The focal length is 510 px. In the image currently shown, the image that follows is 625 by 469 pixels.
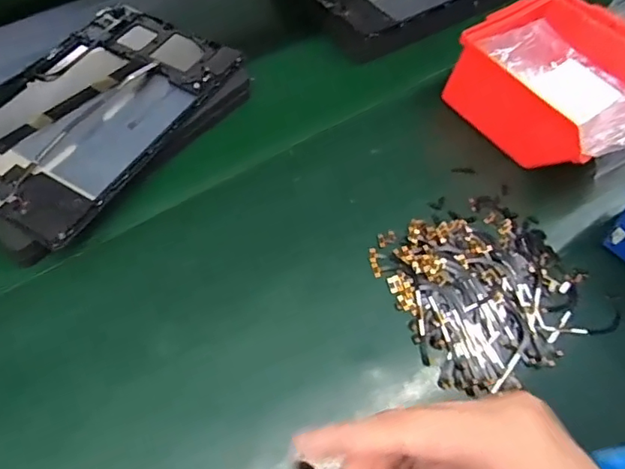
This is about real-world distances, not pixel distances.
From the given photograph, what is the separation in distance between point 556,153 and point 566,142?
0.011m

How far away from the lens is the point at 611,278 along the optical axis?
0.404 metres

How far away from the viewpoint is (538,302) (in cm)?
37.6

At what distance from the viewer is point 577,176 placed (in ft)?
1.362

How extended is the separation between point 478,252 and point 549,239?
0.059 meters

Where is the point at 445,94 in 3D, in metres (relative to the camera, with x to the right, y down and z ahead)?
(0.112, -0.122, 0.465)

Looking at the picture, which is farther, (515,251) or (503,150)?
(503,150)

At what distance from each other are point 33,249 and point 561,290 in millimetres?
368

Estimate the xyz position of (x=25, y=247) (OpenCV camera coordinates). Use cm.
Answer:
(-19.6, 0.9, 32.4)

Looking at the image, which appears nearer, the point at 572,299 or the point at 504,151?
the point at 572,299

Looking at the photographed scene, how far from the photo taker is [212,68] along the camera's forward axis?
43.0 centimetres

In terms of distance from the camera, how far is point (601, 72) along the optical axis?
0.460 m

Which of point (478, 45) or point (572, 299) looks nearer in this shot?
point (572, 299)

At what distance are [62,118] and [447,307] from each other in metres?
0.324

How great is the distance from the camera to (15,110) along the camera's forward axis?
0.382m

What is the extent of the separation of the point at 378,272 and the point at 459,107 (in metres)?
0.176

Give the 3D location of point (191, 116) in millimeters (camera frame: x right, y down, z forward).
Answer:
(-100, -96, 408)

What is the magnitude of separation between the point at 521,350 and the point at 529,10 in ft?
0.929

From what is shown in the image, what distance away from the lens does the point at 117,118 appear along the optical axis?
1.306ft

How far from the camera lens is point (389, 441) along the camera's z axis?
19.2 centimetres

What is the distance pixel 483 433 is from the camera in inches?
7.33
